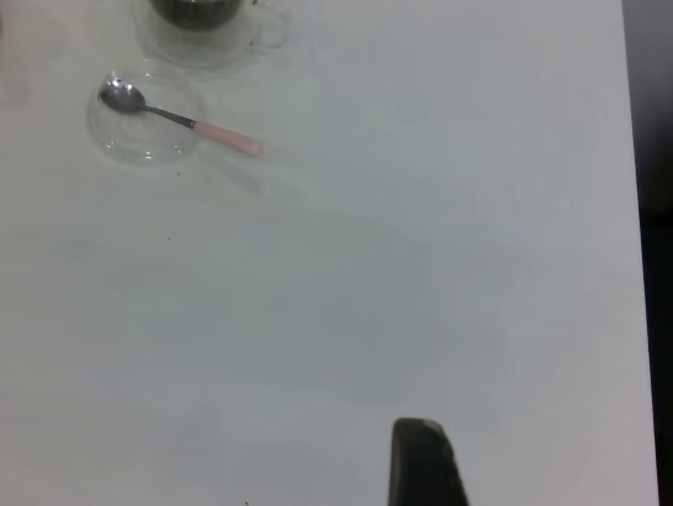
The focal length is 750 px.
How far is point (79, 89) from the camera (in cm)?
57.7
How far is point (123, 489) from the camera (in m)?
0.44
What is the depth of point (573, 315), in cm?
52.5
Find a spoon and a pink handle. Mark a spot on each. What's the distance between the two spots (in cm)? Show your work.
Spoon: at (121, 95), depth ≈ 57.1 cm
Pink handle: at (242, 142), depth ≈ 56.7 cm
Gap in the image plane ≈ 9.9 cm
Depth gap = 57.1 − 56.7 = 0.4 cm
Straight-line distance = √(gap in the image plane² + depth gap²) = √(9.9² + 0.4²) = 9.9 cm
